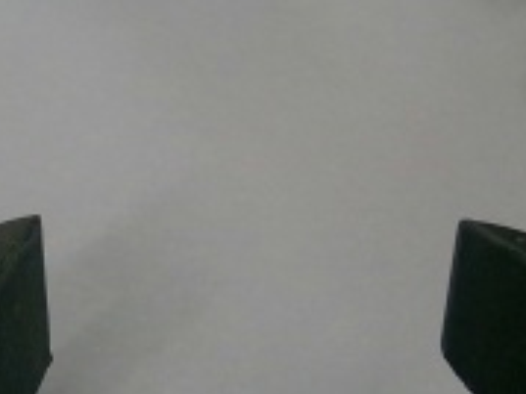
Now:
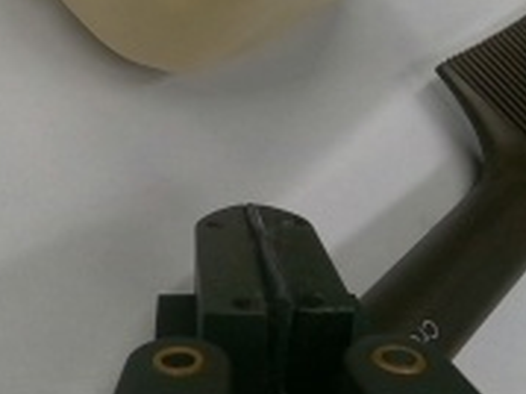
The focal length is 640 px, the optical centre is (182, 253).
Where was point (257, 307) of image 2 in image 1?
on the gripper
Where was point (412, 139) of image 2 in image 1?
out of view
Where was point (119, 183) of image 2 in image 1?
out of view
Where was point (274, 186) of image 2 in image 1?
out of view
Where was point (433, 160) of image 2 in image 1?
out of view
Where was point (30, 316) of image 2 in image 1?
out of view
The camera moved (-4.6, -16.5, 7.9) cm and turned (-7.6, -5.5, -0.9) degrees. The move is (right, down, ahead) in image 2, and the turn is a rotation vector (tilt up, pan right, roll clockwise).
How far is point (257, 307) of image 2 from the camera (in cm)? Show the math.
Same point in image 1: it moves with the camera, so can't triangulate
Depth by eye ≈ 7.9 cm
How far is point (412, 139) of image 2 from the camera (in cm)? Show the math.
Same point in image 1: out of view, so can't triangulate
Depth by eye ≈ 14.7 cm
